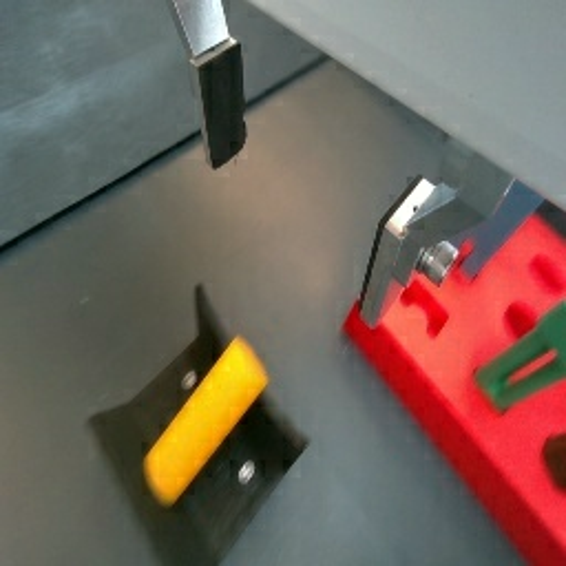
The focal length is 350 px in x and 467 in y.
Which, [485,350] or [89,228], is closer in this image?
[485,350]

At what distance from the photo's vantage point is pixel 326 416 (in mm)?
316

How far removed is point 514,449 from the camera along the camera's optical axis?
0.279 meters

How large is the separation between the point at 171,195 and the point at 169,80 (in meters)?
0.102

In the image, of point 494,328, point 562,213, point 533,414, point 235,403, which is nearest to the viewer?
point 235,403

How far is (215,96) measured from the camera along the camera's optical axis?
0.476 feet

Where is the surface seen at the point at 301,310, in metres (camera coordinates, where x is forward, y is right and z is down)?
(0.355, 0.026, 0.021)

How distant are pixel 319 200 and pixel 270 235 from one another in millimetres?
75

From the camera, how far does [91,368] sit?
0.299 m

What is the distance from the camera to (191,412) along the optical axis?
0.246 meters

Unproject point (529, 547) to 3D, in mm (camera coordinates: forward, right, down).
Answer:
(283, 209, 164)

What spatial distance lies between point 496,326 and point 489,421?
0.075 metres

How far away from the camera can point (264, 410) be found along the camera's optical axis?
256 mm

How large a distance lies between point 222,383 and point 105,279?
6.64 inches

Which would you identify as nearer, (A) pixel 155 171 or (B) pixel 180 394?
(B) pixel 180 394

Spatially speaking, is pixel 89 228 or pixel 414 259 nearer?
pixel 414 259

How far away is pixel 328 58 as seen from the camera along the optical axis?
21.03 inches

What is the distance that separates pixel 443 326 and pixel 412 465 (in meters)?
0.100

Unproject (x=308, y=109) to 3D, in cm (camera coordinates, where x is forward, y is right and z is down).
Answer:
(48.0, 4.4, -18.2)

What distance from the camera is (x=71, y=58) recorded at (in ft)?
1.113

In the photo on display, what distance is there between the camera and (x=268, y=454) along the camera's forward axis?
0.288 meters

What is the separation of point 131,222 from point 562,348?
37.7 centimetres

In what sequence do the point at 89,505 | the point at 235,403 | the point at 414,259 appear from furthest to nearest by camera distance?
1. the point at 89,505
2. the point at 235,403
3. the point at 414,259
